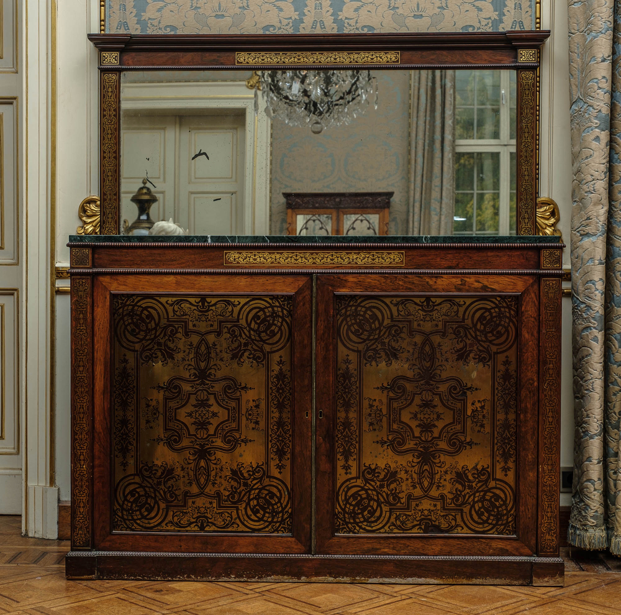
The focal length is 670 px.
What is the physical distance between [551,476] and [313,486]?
83 centimetres

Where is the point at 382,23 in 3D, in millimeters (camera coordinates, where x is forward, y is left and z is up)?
(2867, -308, 1211)

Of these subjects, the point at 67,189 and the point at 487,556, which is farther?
the point at 67,189

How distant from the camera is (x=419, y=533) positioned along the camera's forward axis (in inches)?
92.9

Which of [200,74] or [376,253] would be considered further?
[200,74]

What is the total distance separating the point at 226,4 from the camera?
290 centimetres

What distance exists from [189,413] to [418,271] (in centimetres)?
95

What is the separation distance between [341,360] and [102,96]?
1.54 meters

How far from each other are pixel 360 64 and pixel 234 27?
57 centimetres

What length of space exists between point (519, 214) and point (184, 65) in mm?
1528

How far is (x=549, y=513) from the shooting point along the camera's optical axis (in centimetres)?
233

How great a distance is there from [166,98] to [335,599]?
6.73 feet

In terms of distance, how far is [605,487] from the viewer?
270cm

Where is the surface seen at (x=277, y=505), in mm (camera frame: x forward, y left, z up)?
(2379, 115, -702)

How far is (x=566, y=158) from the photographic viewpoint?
2.87 meters

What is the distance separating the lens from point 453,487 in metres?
2.35

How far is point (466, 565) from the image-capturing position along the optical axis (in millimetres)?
2357

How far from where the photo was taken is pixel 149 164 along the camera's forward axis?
2.80 m

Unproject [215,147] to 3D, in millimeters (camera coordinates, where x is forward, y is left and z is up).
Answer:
(2758, 391, 656)

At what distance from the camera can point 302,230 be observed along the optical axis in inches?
108

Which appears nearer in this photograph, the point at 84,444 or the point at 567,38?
the point at 84,444
